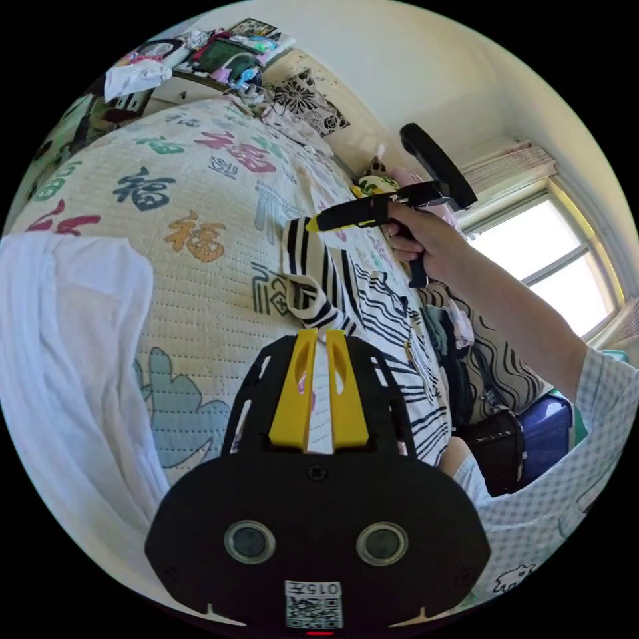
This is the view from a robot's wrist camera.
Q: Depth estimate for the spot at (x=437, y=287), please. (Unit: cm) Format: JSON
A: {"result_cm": 118.9}
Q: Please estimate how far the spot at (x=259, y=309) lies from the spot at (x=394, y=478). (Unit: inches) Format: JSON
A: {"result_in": 7.0}
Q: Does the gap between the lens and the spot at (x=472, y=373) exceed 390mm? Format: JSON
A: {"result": true}
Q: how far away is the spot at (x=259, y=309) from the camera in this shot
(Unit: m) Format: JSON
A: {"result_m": 0.184}
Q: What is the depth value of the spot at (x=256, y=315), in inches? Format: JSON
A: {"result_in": 7.0}
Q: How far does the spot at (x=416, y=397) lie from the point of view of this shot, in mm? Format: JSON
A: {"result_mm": 395}
